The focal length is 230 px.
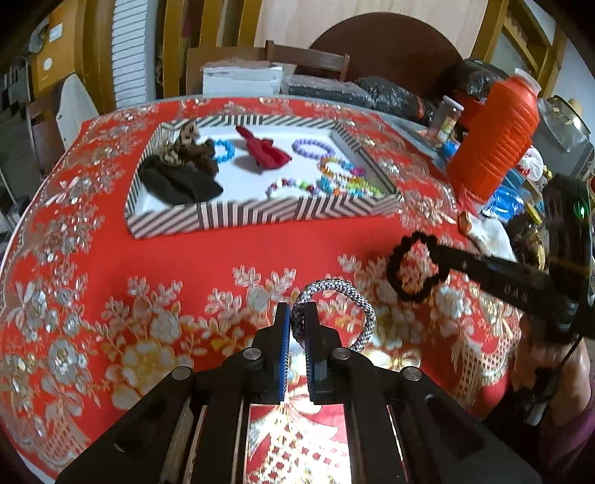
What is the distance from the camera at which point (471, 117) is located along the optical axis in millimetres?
764

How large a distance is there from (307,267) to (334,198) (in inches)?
3.16

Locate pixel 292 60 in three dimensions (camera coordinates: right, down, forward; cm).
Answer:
(-2.5, -81.0, 73.3)

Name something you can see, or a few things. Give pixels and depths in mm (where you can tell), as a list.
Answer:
- striped tray (260, 216): 233 mm
- silver braided bracelet (337, 309)

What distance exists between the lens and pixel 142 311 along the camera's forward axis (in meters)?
0.162

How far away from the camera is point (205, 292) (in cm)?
18.8

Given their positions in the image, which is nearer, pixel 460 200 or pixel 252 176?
pixel 252 176

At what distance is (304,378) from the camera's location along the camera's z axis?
0.161m

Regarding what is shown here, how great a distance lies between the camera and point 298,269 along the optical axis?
0.222 meters

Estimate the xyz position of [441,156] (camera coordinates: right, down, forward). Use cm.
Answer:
(43.7, -28.6, 55.7)

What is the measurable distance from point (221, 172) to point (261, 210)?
0.364 ft

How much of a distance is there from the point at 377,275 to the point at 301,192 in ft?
0.461

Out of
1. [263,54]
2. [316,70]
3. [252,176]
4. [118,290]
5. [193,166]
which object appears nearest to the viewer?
[118,290]

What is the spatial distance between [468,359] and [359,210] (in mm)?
230

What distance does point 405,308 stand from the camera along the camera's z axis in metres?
0.217

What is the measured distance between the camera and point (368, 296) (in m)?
0.218

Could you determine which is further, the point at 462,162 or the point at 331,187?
the point at 462,162

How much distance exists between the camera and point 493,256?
172 millimetres
